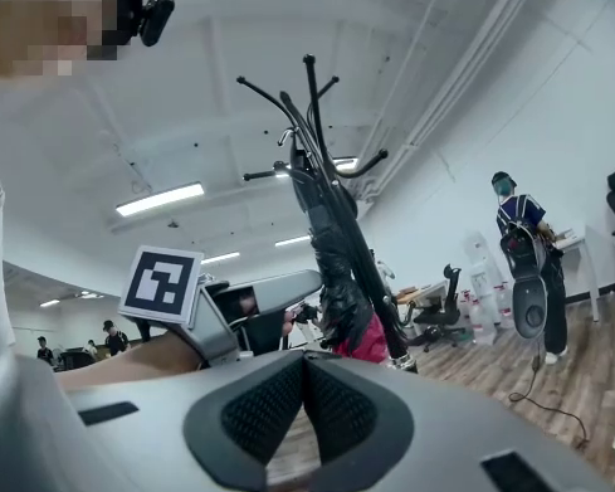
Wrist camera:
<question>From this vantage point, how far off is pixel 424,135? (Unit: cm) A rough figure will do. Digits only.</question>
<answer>231</answer>
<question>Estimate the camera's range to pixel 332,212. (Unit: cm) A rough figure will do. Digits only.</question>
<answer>38</answer>
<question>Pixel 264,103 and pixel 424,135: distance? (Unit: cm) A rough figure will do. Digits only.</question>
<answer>230</answer>
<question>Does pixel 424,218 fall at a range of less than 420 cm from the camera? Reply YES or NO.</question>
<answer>YES</answer>
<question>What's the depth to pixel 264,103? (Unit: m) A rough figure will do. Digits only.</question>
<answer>2.27</answer>
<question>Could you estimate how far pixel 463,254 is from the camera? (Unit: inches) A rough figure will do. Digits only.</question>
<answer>96</answer>
